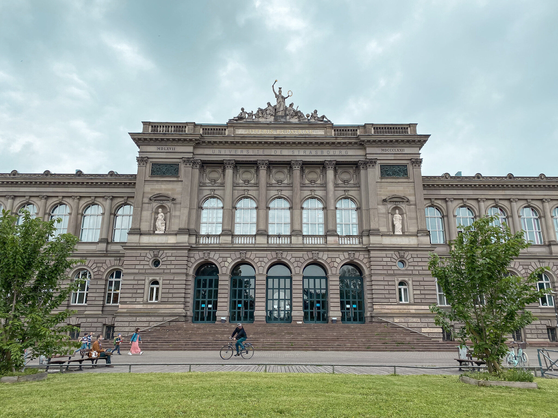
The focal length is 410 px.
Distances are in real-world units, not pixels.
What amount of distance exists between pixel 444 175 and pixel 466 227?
32.5 meters

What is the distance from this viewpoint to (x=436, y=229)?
46.2 m

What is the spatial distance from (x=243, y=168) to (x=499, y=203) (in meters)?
28.9

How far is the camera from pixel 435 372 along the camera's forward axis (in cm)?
1895

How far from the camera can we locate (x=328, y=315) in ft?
129

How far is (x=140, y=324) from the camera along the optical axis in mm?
37500

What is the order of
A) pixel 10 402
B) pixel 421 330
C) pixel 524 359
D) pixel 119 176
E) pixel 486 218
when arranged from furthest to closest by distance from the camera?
pixel 119 176
pixel 421 330
pixel 524 359
pixel 486 218
pixel 10 402

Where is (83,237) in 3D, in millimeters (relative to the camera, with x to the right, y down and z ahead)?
(-21609, 3203, 45719)

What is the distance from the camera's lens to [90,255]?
44.0m

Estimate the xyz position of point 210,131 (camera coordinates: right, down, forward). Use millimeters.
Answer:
(-7277, -8257, 43812)

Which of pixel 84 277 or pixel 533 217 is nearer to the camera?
pixel 84 277

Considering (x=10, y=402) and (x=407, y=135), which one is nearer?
(x=10, y=402)

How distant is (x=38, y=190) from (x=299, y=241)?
98.2ft

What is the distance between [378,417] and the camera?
9812 mm

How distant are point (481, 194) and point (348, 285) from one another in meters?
19.4

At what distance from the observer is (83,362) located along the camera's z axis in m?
24.1

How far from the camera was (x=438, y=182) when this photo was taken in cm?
4612

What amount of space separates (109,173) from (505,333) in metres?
42.6

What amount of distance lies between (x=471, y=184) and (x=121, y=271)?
39395 mm

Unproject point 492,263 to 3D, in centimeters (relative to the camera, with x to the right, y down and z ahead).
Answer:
(782, 200, 1519)

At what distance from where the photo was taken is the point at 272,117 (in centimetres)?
4459

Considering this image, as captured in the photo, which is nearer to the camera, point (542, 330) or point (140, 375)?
point (140, 375)

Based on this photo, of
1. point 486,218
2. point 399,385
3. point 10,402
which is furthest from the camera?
point 486,218
